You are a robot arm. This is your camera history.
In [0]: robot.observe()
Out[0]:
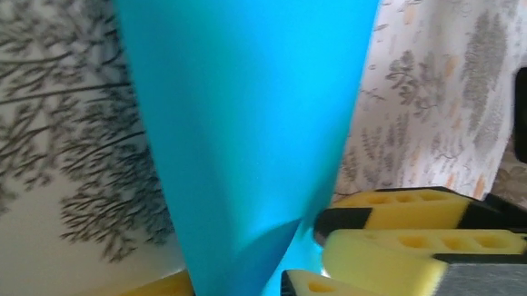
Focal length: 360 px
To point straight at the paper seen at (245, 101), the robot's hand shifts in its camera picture up.
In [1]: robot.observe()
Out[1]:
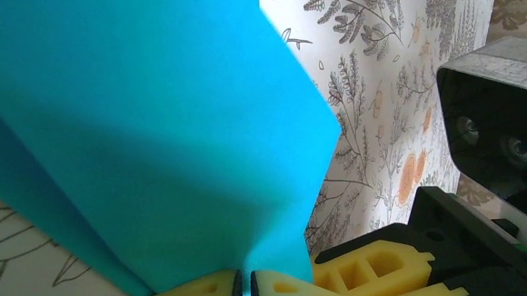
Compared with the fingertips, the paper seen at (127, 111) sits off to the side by 2.1 cm to the left.
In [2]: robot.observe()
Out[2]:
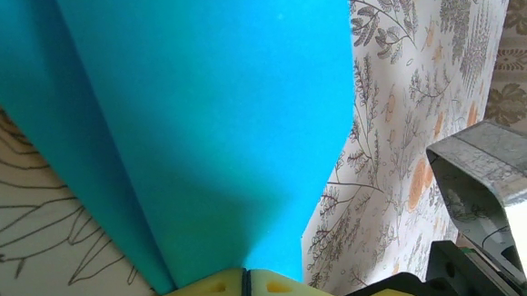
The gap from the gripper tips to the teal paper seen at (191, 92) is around 5.4 cm.
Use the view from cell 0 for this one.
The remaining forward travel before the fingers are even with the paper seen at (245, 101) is 2.6 cm.
